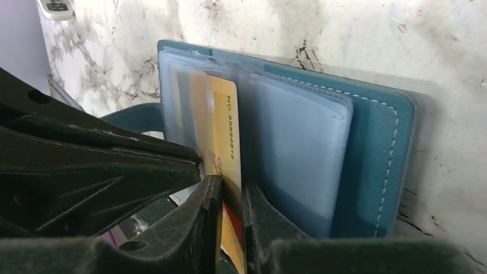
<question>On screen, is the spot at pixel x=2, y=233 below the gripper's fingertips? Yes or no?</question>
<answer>yes</answer>
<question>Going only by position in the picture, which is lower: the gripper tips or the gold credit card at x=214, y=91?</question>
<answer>the gripper tips</answer>
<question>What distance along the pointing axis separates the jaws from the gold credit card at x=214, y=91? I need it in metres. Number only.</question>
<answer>0.025</answer>
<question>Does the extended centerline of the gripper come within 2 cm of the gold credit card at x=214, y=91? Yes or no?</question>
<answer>no</answer>
